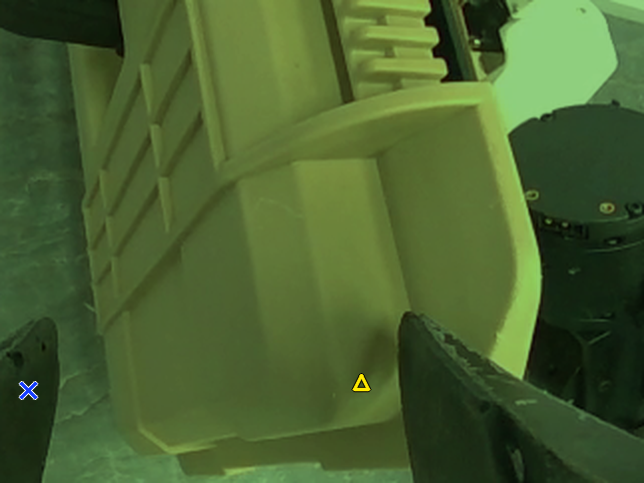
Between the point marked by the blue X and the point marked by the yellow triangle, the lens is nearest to the point marked by the blue X.
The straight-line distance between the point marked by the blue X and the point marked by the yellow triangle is 6.4 cm.
